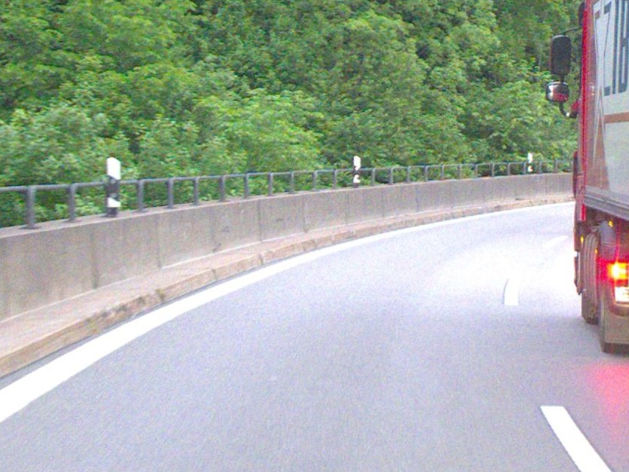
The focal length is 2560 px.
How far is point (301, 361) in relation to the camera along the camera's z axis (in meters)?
19.3

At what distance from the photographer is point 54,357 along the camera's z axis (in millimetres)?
18588

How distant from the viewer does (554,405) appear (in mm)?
16519

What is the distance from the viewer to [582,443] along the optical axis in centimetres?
1416

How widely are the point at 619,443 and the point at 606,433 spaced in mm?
409

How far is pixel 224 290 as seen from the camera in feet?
96.3

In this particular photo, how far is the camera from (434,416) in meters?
15.5

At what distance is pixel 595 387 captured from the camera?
57.4 ft

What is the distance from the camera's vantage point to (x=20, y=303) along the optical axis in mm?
21284

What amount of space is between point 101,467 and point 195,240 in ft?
66.7

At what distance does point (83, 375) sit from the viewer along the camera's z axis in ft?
58.4

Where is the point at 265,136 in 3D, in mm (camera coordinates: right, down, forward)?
(-1518, -3037, 78525)

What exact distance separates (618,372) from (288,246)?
19.7 metres

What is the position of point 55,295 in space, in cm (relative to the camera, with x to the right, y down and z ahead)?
(-233, 53, 2300)

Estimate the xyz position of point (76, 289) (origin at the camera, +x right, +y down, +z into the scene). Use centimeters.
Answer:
(-225, 50, 2419)
